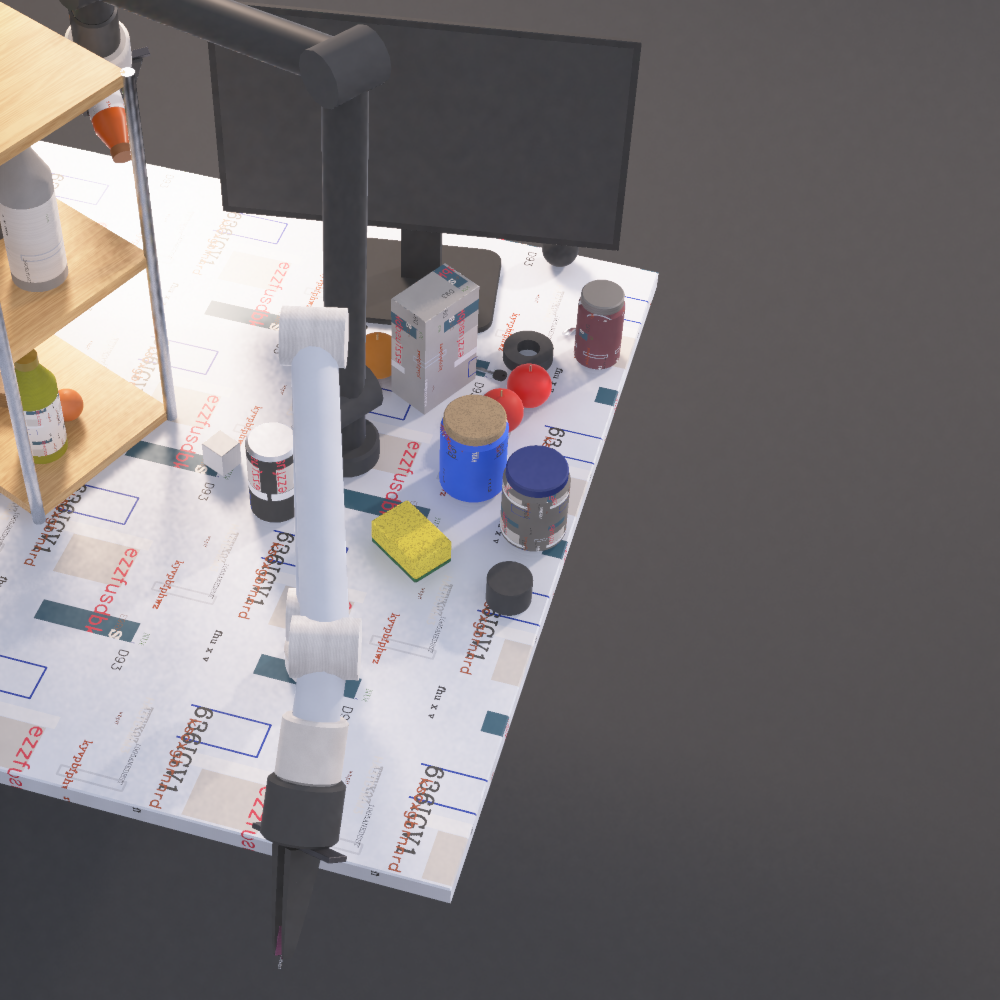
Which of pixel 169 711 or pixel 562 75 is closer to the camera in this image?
pixel 169 711

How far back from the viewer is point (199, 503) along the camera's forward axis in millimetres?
2450

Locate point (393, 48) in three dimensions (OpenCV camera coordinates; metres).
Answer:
(-0.134, -0.567, 2.431)

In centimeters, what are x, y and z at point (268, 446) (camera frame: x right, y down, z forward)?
(-28.2, -6.5, 235.4)

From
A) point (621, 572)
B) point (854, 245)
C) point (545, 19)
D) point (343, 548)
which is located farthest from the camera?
point (545, 19)

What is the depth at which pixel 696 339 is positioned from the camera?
3.597m

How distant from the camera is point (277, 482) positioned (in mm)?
2372

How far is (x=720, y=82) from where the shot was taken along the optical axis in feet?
13.533

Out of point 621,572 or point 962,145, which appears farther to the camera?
point 962,145

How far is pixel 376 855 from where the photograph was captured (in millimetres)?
2122

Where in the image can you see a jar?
(473, 448)

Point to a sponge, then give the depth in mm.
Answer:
[411, 541], 2371 mm

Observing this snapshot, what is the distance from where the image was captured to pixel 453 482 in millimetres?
2444

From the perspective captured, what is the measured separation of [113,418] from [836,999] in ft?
4.208

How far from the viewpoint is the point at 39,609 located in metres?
2.329

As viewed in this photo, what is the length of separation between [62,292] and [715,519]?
1376 mm

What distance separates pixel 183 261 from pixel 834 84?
1892 mm

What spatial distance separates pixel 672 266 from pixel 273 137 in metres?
1.332

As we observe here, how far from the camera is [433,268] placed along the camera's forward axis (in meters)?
2.712
